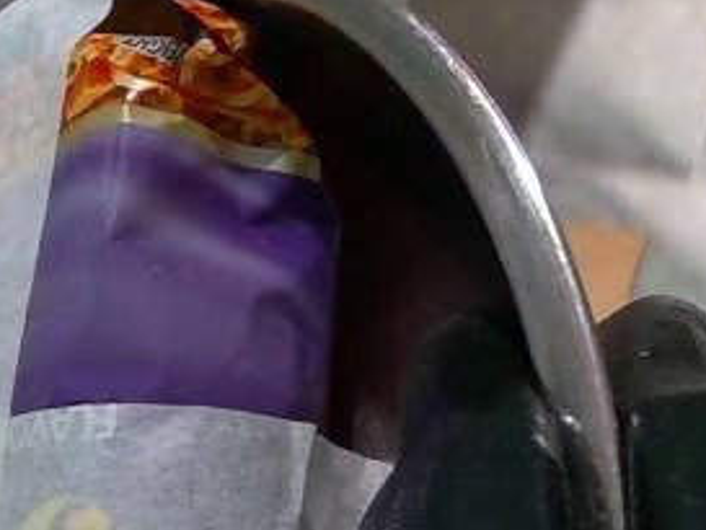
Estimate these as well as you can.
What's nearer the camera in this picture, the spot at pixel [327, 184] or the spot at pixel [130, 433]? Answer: The spot at pixel [130, 433]
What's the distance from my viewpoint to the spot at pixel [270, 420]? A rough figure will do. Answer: About 11 cm
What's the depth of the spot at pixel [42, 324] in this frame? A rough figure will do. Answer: About 11 cm
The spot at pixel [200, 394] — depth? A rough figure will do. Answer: About 11 cm
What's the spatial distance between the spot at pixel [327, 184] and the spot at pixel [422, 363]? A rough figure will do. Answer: About 4 cm
